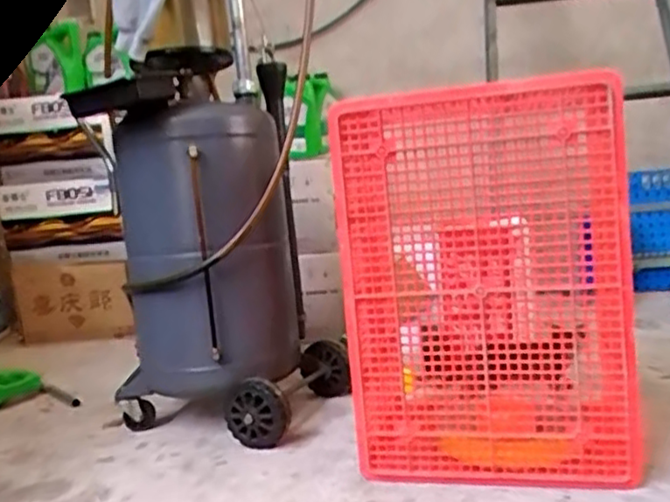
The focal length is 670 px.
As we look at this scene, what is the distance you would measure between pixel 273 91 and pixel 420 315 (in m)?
0.677

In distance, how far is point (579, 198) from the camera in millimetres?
1010

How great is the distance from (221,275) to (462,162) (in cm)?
58.7

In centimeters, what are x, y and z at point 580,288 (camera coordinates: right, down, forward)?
(39.4, 6.0, 107.9)

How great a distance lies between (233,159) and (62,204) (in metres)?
1.021

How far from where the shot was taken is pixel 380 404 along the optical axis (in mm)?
1175

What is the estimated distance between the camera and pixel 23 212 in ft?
7.101

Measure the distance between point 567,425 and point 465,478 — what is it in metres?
0.194

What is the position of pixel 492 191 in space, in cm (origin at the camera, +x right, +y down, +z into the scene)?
(24.4, -9.2, 104.3)

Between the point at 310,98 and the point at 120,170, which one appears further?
the point at 310,98

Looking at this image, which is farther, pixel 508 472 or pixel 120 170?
pixel 120 170

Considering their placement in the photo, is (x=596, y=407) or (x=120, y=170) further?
(x=120, y=170)

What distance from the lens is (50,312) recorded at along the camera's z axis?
231.2cm

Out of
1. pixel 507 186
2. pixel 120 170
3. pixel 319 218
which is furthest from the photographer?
pixel 319 218

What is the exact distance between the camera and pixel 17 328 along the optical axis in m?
2.341

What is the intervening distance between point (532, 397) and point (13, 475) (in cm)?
102.7

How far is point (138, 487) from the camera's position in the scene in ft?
4.062

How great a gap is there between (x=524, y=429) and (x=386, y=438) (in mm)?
234

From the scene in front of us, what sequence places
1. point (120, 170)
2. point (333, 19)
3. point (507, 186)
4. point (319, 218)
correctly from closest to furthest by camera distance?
point (507, 186) → point (120, 170) → point (319, 218) → point (333, 19)

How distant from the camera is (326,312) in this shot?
81.76 inches

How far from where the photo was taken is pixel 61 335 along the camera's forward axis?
2.313m

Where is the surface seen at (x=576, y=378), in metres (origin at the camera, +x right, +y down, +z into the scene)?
(0.391, 0.206, 1.087)

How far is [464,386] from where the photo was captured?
3.753 feet
